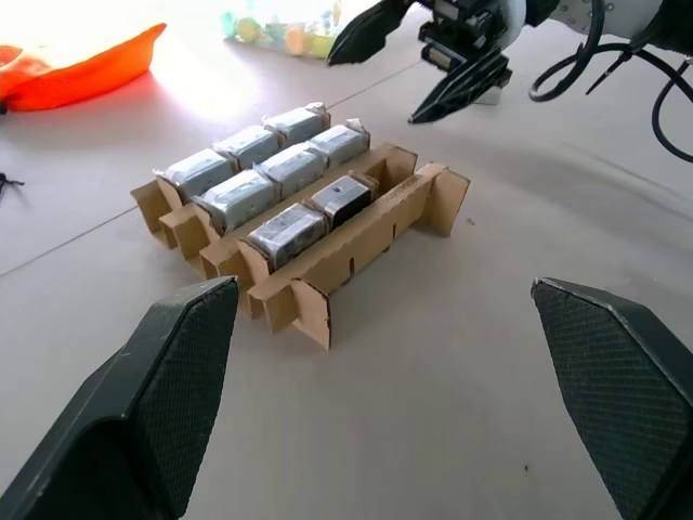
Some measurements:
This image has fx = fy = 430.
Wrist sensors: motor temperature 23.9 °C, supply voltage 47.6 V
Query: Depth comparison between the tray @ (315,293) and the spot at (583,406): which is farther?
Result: The tray @ (315,293).
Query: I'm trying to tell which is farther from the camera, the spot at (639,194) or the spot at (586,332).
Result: The spot at (639,194).
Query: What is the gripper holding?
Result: The gripper isn't holding anything.
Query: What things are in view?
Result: Cardboard divider with silvery wrapped blocks, black gripper fingers, another robot arm, cables, orange object, clear container, table
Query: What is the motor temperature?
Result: 23.9 °C
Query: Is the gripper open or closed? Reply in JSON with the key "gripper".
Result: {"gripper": "open"}
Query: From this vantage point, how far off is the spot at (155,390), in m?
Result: 0.061 m.
